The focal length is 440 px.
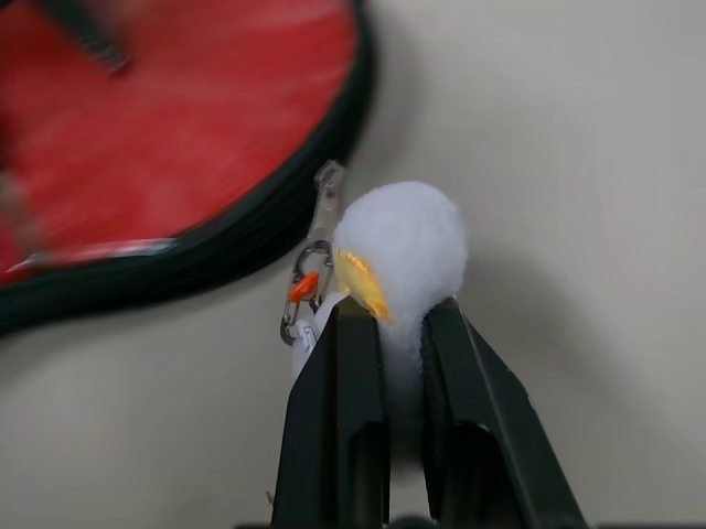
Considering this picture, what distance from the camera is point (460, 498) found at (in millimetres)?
65

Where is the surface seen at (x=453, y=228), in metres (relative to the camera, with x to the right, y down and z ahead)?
(0.020, -0.007, 0.083)

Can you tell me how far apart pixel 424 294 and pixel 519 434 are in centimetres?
2.6

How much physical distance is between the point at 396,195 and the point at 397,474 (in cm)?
5.1

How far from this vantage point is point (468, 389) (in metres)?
0.063

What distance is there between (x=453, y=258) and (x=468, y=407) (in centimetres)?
2.9

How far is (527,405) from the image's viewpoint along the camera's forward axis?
0.064 meters

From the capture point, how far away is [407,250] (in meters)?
0.076

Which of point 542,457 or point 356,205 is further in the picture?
point 356,205

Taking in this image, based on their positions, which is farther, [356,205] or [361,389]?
[356,205]

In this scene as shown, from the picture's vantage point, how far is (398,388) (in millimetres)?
73

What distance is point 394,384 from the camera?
0.073 m

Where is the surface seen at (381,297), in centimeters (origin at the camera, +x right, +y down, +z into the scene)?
(0.6, 0.5, 7.4)

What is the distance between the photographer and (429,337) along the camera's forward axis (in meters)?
0.070

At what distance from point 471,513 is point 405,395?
20mm

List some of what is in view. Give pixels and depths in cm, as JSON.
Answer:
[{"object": "white plush charm", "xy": [402, 249], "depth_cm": 7.6}]

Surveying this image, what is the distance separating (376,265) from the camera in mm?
76
